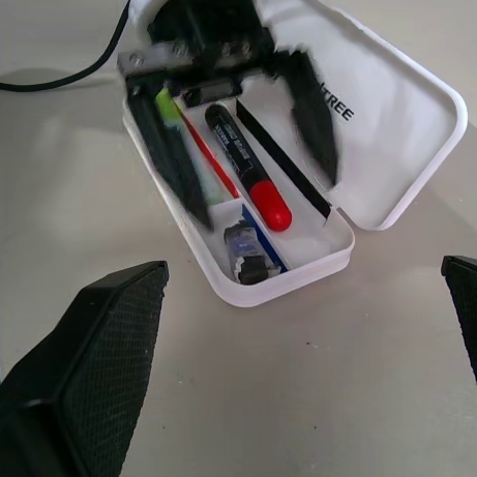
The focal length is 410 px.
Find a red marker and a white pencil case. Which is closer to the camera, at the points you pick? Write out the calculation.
Red marker: at (250, 170), depth: about 27.3 cm
White pencil case: at (393, 117), depth: about 23.5 cm
Depths: 23.5 < 27.3
Closer: white pencil case
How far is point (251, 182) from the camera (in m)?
0.268
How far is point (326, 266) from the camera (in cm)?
23.6
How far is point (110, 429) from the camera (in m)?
0.067
